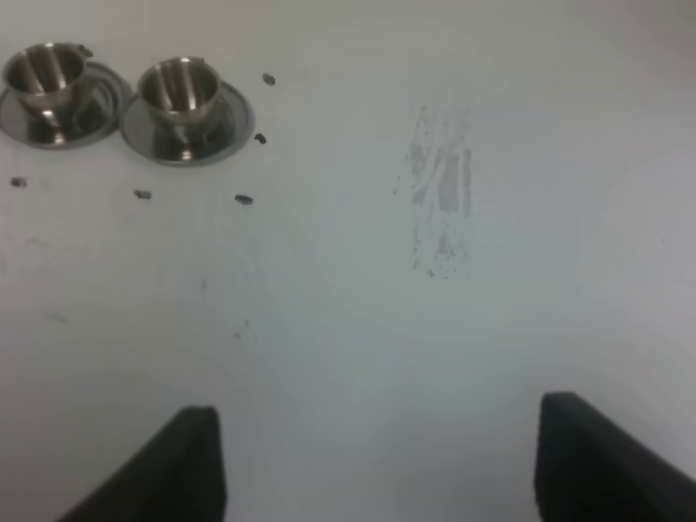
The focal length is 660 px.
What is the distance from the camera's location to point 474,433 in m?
0.37

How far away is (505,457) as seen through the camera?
36.0 cm

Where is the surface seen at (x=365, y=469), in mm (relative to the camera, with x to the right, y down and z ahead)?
(8, 109, 352)

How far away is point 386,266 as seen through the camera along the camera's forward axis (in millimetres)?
431

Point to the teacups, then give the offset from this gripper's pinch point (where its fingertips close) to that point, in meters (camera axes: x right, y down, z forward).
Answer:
[42,71], offset (-0.230, -0.172, 0.376)

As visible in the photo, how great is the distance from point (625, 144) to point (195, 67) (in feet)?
1.07

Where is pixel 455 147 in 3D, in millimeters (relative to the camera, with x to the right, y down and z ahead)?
(79, -87, 499)

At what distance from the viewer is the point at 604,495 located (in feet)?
0.30

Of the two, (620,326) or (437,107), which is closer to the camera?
(620,326)

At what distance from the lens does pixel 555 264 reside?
437 mm

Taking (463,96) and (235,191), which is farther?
(463,96)

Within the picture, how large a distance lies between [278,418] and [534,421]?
14.2 centimetres

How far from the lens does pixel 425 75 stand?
21.53 inches

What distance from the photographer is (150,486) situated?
0.09m

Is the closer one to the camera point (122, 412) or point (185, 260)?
point (122, 412)

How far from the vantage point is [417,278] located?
1.401 ft

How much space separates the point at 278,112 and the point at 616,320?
0.937ft

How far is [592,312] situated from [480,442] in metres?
0.12
